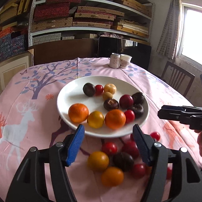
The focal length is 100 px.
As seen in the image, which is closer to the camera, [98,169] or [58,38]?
[98,169]

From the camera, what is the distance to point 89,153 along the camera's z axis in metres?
0.168

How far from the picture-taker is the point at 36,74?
16.91 inches

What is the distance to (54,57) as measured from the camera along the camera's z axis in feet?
3.360

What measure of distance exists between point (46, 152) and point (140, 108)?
0.227 metres

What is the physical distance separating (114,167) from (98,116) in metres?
0.105

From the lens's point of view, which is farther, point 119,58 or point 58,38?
point 58,38

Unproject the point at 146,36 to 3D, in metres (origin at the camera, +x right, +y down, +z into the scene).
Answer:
(0.763, -1.134, 1.259)

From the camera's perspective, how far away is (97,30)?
1.105 meters

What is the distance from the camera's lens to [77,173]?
0.427 feet

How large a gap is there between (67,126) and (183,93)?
3.412 feet

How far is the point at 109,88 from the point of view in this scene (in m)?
0.291

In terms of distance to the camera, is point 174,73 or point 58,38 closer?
point 174,73

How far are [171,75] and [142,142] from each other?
40.57 inches

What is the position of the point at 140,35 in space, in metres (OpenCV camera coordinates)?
(0.619, -1.094, 1.214)

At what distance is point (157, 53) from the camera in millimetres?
1302

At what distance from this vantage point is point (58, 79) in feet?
1.300
